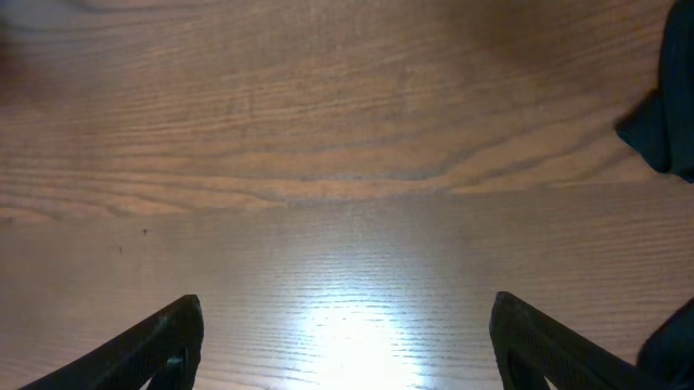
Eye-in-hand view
**Which way is the small dark cloth @ x=656, y=129 from the gripper, left or right?**
right

**you need to point at the small dark cloth @ x=656, y=129 - up or down in your camera picture?**
up

**How far does the TCP still need to travel forward to reach the level of the small dark cloth @ x=656, y=129? No need to be exact.**
166 mm

